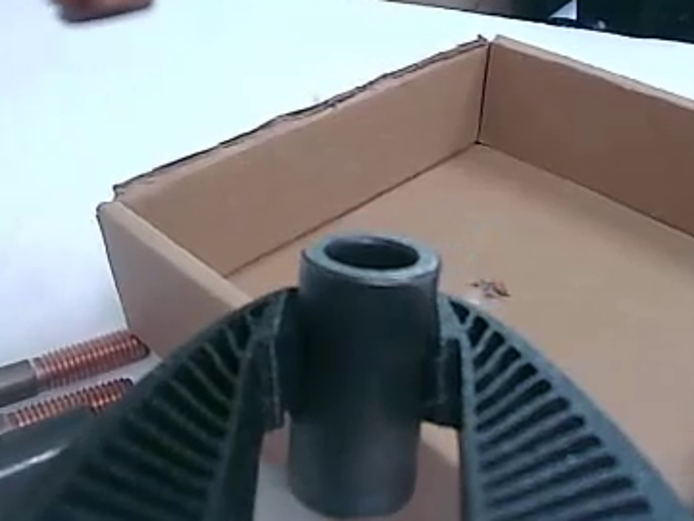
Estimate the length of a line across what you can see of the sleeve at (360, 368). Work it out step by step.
Physical size ≈ 3.9 cm
Opposite edges: (360, 235), (360, 518)
Size in the image = 518 - 235 = 283 px
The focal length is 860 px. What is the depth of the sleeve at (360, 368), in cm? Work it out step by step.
Depth = focal length × physical size / size in the image = 860 × 3.9 / 283 = 11.9 cm
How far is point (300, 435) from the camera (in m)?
0.121
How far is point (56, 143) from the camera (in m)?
0.337
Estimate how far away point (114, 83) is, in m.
0.384
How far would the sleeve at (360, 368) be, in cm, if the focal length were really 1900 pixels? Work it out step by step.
Depth = focal length × physical size / size in the image = 1900 × 3.9 / 283 = 26.2 cm
